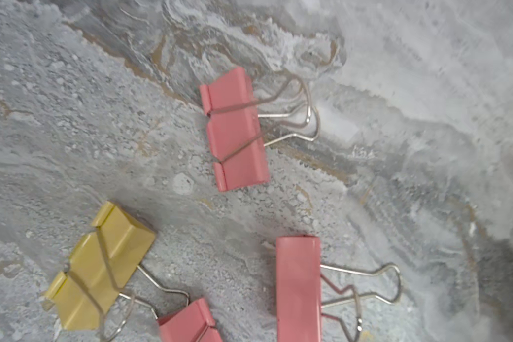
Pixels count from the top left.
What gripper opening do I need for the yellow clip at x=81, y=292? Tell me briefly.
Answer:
The physical width of the yellow clip at x=81, y=292 comes out to 2.8 centimetres.
